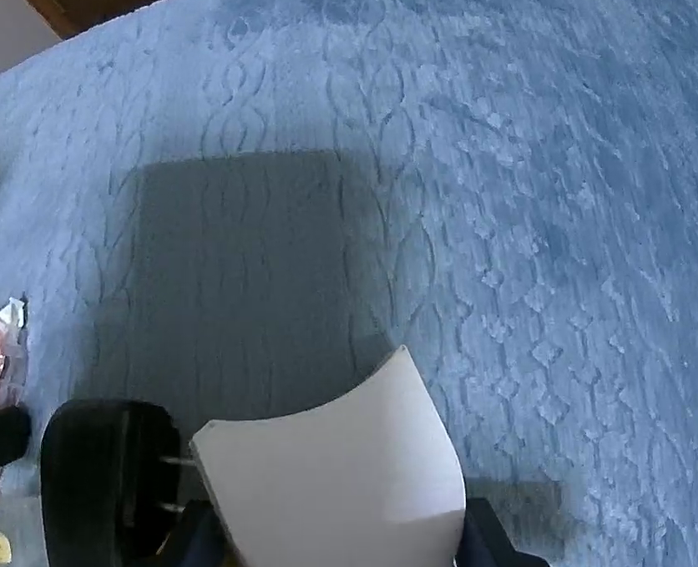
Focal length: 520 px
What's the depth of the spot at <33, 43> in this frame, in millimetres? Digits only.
1016
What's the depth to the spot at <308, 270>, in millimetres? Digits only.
144
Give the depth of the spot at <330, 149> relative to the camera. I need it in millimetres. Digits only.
156
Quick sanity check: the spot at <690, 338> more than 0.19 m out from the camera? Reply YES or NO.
NO
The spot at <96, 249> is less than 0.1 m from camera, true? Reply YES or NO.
NO
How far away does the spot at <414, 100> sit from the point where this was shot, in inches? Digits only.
6.2
